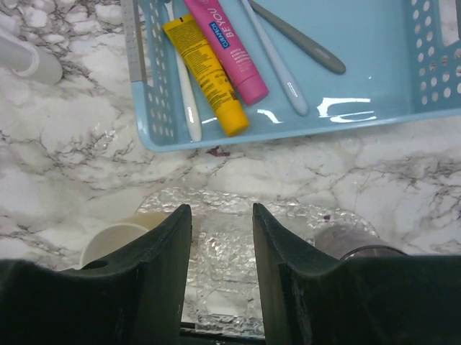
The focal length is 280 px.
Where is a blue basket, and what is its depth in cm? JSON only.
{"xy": [402, 77], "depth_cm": 30.8}
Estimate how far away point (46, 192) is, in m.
0.346
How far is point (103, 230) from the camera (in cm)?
23.2
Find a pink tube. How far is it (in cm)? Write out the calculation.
Pixel: (212, 19)
Edges: (216, 54), (239, 40)
Size in pixels = sqrt((239 - 216)^2 + (54 - 40)^2) = 27 px
Physical size: about 2.9 cm
Distance from the camera = focal length * physical size / size in pixels = 280 * 2.9 / 27 = 30.1 cm
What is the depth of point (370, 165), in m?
0.319
